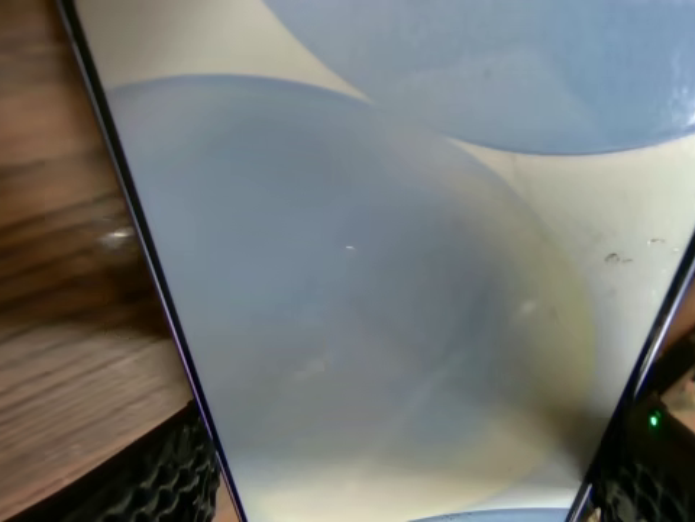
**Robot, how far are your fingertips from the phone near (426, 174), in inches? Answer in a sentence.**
The fingertips are 2.3 inches from the phone near (426, 174).

